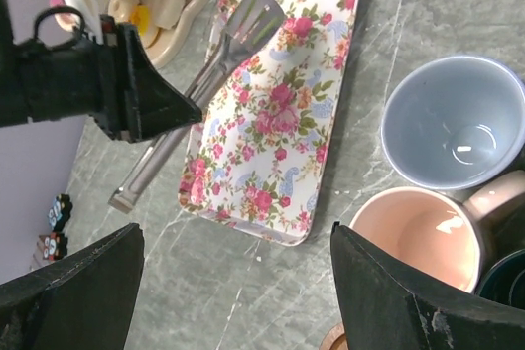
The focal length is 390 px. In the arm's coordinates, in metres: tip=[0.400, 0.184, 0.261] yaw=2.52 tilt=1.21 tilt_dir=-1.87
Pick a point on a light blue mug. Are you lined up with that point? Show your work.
Light blue mug: pixel (458, 117)
Spot straight below the gripper: (431, 252)
Error right in the image ≈ 0.040 m
Error up in the image ≈ 0.097 m
Image right, in the arm's axes = (cos(yaw), sin(yaw)) = (cos(2.52), sin(2.52)) = (-0.813, 0.582)
Image up, in the arm's axes = (-sin(yaw), cos(yaw)) = (-0.582, -0.813)
Move = error right × image right + error up × image up = 0.040 × (-0.813, 0.582) + 0.097 × (-0.582, -0.813) = (-0.089, -0.056) m
New position = tip + move = (0.400, 0.184) + (-0.089, -0.056) = (0.311, 0.128) m
Distance to move = √((-0.089)² + (-0.056)²) = 0.105 m
Lined up (within 0.02 m)? 0.105 ≥ 0.02, so no
